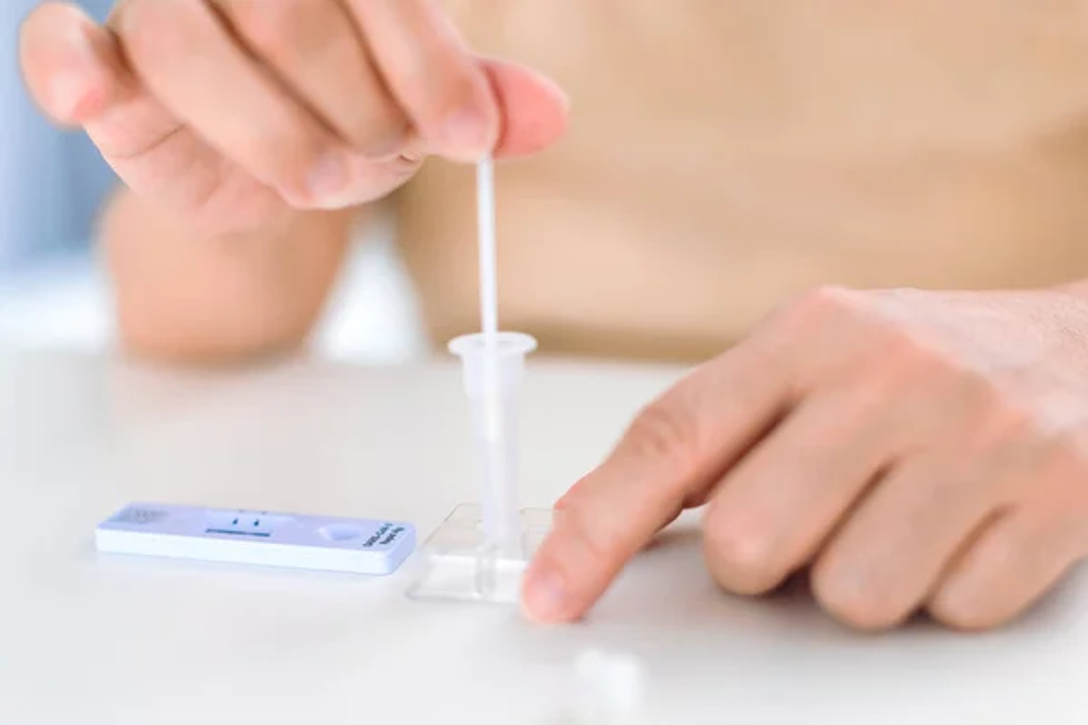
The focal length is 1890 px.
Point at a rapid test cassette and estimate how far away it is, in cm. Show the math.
Position in the image: (258, 539)
Edge pixels: (95, 531), (414, 546)
Apparent span = √((414 - 95)² + (546 - 531)²) = 319 px
Real span ≈ 6.6 cm
Depth = focal length · real span / apparent span = 1890 · 6.6 / 319 = 39.1 cm
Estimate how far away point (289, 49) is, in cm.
37.5
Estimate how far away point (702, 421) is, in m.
0.36
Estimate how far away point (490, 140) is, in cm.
36.8
